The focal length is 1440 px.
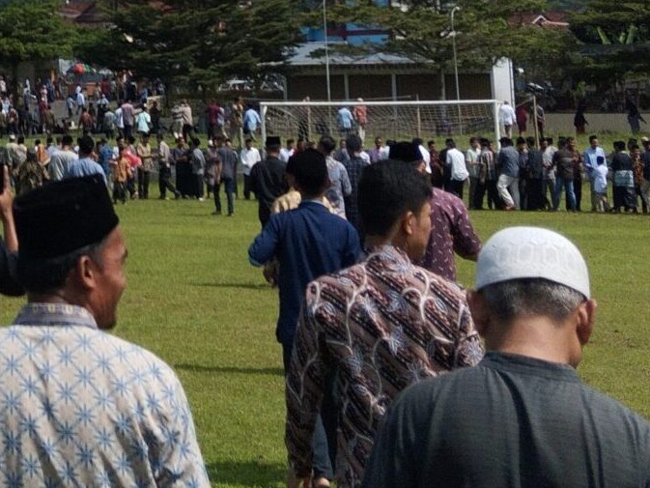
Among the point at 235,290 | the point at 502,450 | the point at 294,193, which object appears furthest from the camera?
the point at 235,290

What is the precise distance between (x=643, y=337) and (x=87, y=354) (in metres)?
12.1

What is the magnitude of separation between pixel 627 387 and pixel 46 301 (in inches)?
361

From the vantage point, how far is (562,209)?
1361 inches

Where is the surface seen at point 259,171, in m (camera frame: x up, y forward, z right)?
(1.25, 24.93, -1.13)

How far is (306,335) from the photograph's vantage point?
15.9 feet

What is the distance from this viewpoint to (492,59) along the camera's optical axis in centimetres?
5736

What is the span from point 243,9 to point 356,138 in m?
37.5

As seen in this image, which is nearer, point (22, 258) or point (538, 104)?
point (22, 258)

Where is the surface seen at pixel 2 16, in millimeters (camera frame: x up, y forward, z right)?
(9081, 56579, -12897)

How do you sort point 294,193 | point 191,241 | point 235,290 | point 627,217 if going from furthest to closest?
point 627,217 → point 191,241 → point 235,290 → point 294,193

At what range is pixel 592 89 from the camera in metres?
57.9

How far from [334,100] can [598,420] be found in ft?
184

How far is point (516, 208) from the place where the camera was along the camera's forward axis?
34365 millimetres

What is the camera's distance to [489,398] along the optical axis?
2.84 m

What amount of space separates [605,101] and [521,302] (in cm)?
5733

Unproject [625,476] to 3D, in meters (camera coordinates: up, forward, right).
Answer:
(-0.42, 2.79, 0.55)

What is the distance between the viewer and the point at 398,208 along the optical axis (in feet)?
17.0

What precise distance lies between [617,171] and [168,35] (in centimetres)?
2517

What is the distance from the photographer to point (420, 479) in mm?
2868

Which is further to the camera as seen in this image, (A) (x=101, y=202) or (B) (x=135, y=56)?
(B) (x=135, y=56)

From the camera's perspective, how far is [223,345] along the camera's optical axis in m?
13.4

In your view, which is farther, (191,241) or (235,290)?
(191,241)
